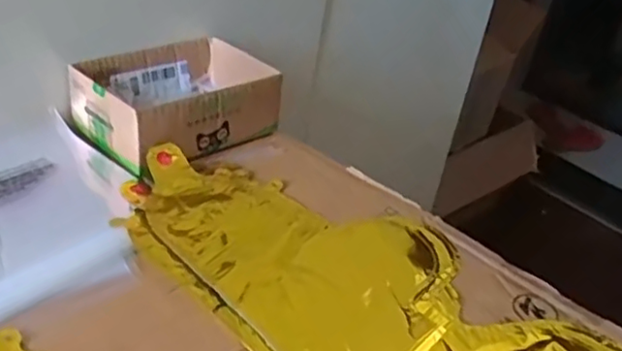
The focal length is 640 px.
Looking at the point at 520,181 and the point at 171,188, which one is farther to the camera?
the point at 520,181

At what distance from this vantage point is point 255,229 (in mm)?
565

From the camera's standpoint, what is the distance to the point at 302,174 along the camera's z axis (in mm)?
666

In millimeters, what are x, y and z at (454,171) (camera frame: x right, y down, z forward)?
(438, -13, 1964)

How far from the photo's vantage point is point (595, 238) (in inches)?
76.58

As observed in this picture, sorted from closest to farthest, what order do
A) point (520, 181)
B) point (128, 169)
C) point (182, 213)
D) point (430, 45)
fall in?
point (182, 213)
point (128, 169)
point (430, 45)
point (520, 181)

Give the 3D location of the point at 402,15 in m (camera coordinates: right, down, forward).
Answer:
(0.200, -0.350, 1.405)

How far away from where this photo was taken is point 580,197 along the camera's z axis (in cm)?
246.8

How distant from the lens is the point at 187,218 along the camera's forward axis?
561mm

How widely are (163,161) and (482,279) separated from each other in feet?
1.011

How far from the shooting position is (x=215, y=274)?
1.671 ft

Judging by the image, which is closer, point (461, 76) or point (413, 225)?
point (413, 225)

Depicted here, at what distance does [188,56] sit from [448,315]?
1.433 feet

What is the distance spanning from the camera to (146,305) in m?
0.478

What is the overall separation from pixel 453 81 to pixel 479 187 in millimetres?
624

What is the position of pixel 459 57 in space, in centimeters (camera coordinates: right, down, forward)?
(31.8, -25.2, 138.0)

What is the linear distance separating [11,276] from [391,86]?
3.305 feet

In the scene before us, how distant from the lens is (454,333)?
489mm

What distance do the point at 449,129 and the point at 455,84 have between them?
116mm

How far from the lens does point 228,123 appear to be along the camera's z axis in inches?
26.29

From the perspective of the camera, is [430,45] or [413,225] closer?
[413,225]

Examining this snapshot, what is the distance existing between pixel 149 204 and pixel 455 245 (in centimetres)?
28.0

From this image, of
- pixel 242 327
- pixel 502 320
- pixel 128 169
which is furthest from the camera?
pixel 128 169
